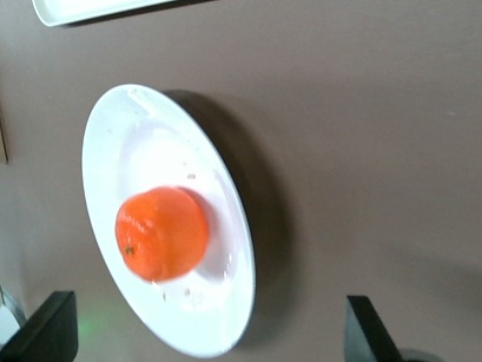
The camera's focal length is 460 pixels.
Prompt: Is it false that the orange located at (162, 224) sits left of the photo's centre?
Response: no

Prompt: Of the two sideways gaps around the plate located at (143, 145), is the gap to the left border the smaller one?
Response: yes

